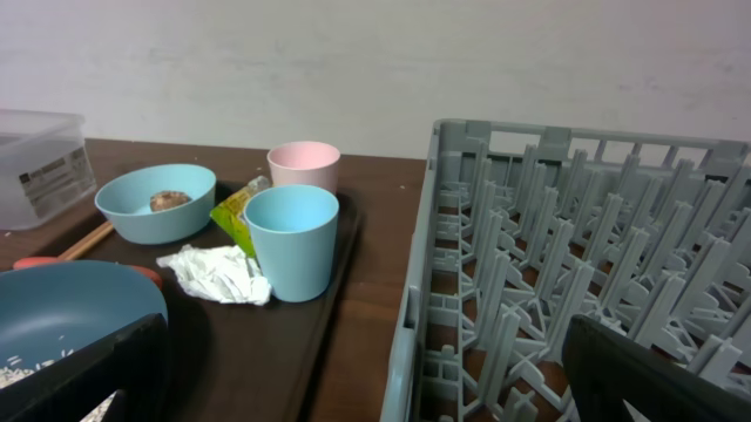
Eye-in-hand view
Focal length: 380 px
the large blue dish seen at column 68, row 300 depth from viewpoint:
29.2 centimetres.
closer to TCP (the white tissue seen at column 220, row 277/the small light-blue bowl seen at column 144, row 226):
The white tissue.
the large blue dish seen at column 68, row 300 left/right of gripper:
Left.
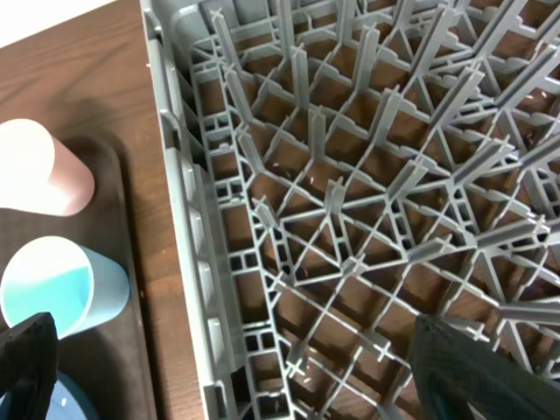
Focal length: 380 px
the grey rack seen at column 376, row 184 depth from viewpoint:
31.4 centimetres.
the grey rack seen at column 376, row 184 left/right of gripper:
Right.
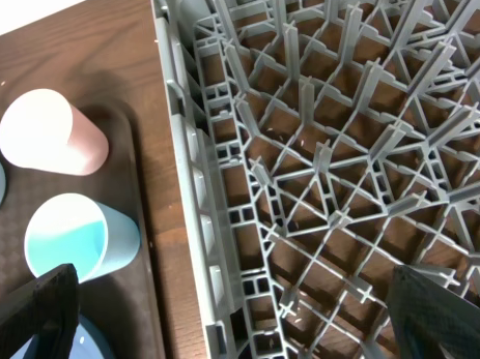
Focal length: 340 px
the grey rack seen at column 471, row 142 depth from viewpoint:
30.0 centimetres.
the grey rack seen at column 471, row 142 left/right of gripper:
Right.
